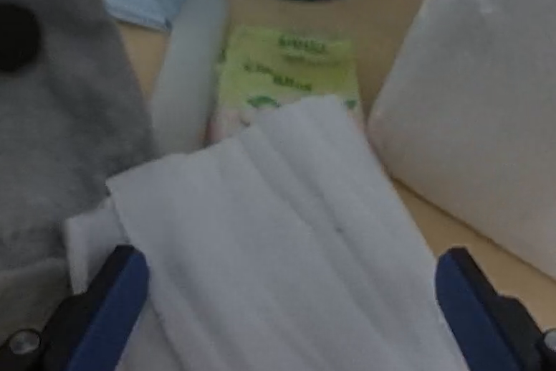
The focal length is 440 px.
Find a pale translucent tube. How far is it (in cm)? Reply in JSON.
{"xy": [190, 70], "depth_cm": 15.1}
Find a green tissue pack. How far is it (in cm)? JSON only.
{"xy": [286, 70], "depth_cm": 16.0}
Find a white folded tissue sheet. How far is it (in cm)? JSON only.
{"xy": [283, 293], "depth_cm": 10.9}
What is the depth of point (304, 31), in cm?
17.7
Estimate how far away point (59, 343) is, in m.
0.067
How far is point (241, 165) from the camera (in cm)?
12.8
